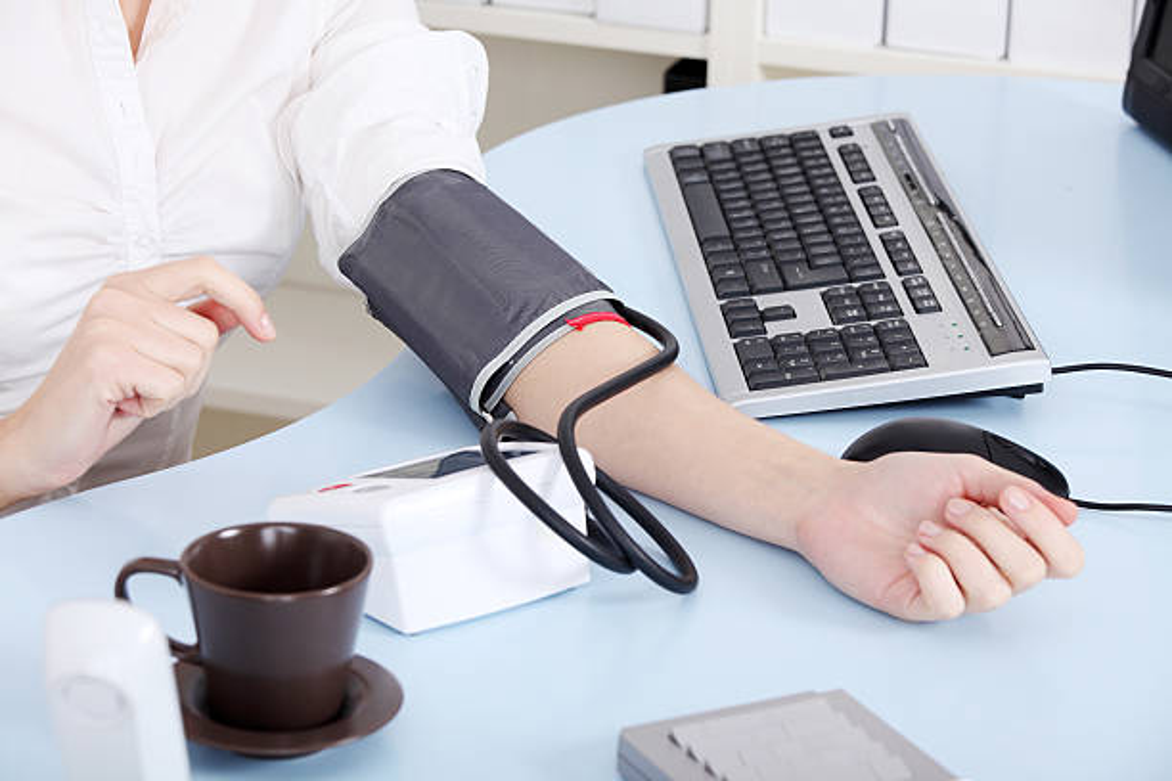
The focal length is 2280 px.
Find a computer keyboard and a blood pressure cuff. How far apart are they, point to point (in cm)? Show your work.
Computer keyboard: pixel (837, 272), depth ≈ 159.6 cm
Blood pressure cuff: pixel (468, 284), depth ≈ 146.3 cm
Offset across the image ≈ 25.2 cm
Depth offset = 159.6 - 146.3 = 13.3 cm
Distance = √(offset across the image² + depth offset²) = √(25.2² + 13.3²) = 28.5 cm
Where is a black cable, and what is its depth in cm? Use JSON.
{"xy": [592, 494], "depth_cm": 123.9}
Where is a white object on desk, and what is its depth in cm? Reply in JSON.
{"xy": [452, 535], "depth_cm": 122.0}
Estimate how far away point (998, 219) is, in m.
1.789
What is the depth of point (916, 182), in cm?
175.1
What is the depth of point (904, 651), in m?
1.230
